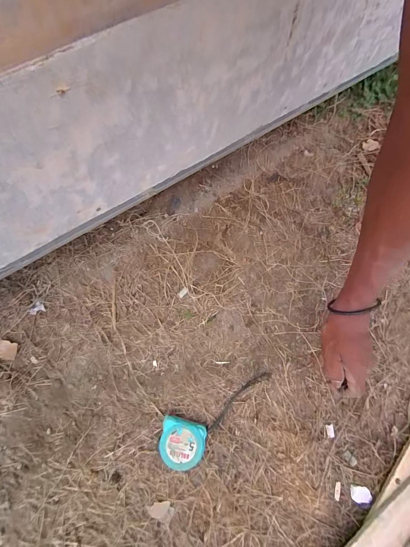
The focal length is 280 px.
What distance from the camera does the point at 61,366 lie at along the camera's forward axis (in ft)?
1.519

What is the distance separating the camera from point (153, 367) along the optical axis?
0.460 meters

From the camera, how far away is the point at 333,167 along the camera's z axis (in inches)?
21.89

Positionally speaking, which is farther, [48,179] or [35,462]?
[35,462]

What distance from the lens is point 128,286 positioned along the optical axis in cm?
49.4

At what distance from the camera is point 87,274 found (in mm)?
496

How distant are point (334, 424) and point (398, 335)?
0.624 feet

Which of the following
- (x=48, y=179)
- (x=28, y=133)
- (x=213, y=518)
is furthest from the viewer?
(x=213, y=518)

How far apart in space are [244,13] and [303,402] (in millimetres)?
516

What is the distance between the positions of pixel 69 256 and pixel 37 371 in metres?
0.201

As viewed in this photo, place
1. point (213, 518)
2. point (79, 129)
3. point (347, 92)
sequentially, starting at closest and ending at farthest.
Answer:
1. point (79, 129)
2. point (213, 518)
3. point (347, 92)

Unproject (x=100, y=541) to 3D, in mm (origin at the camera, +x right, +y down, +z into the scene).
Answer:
(-148, 379, 393)

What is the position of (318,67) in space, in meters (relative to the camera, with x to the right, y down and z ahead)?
(0.183, -0.331, 0.446)

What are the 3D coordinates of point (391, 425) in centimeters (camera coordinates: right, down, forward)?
(29.7, 24.1, 44.0)

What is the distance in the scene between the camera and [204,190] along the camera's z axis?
1.769ft

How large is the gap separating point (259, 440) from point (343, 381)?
161 millimetres

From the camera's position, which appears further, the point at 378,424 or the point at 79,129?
the point at 378,424

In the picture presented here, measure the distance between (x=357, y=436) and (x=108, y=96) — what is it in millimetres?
574

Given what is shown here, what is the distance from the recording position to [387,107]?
23.63 inches

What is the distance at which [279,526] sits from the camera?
404 mm

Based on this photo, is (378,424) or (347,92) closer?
(378,424)

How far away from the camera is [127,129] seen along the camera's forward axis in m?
0.330

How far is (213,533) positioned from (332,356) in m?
0.307
